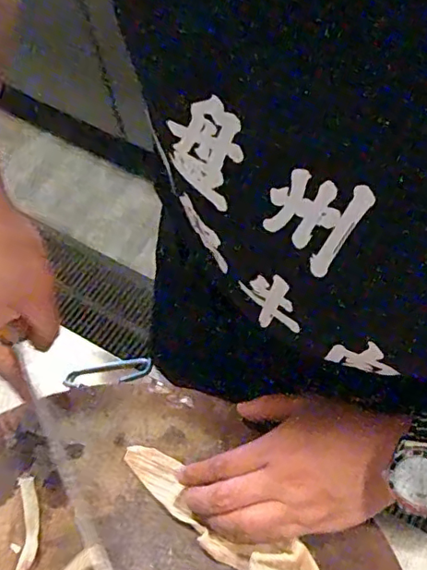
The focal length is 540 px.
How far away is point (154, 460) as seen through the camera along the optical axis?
39.5 cm

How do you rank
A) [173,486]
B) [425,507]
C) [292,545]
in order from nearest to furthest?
[425,507] < [292,545] < [173,486]

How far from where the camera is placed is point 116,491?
0.392 metres

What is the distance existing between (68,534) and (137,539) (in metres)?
0.049

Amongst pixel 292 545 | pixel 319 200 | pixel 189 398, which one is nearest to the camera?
pixel 319 200

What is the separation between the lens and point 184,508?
1.224ft

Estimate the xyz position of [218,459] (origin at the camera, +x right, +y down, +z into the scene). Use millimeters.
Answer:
(4, 122, 368)

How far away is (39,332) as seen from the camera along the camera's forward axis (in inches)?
13.68

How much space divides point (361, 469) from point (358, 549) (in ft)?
0.201

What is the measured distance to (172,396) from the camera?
42.8 cm

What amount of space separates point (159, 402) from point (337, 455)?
0.153 meters

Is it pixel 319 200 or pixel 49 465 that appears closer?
pixel 319 200

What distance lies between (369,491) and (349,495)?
0.54 inches

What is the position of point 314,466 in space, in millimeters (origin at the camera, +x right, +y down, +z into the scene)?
(66, 117, 337)

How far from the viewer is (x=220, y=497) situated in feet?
1.136

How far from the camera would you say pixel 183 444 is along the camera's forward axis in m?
0.404

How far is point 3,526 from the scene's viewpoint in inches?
15.17

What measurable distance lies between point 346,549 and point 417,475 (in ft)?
0.262

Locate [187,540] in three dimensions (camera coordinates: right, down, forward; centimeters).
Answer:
(-1.8, 18.0, 37.0)

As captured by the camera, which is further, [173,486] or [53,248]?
[173,486]

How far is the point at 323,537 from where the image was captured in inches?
13.92

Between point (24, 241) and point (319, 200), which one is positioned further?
point (24, 241)

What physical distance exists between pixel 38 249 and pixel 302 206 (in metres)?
0.173
